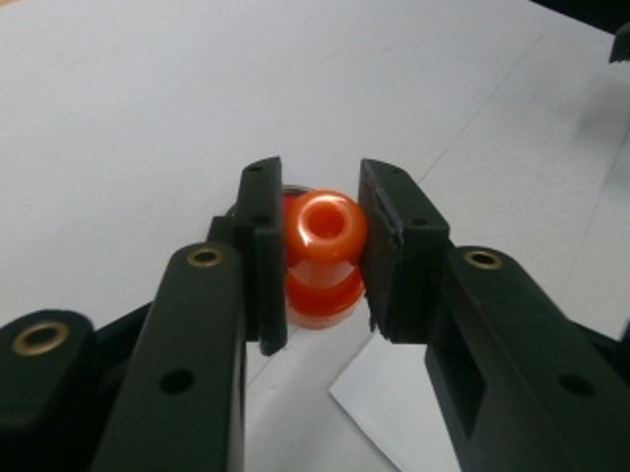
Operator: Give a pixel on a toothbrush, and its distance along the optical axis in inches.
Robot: no toothbrush in view
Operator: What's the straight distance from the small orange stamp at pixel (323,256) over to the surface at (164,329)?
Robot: 1.8 in
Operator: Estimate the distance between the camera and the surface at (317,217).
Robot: 4.1 in
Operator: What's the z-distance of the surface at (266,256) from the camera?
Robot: 3.2 in
